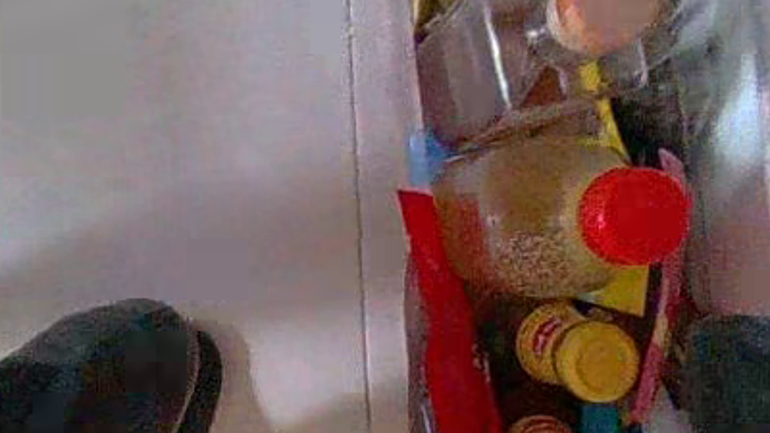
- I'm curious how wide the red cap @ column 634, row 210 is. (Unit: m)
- 0.041 m
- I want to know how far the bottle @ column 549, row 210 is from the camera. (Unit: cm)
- 33.2 cm
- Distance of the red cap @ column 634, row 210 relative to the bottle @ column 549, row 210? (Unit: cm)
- 3.9 cm
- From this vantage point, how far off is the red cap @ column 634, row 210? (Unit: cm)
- 30.4 cm
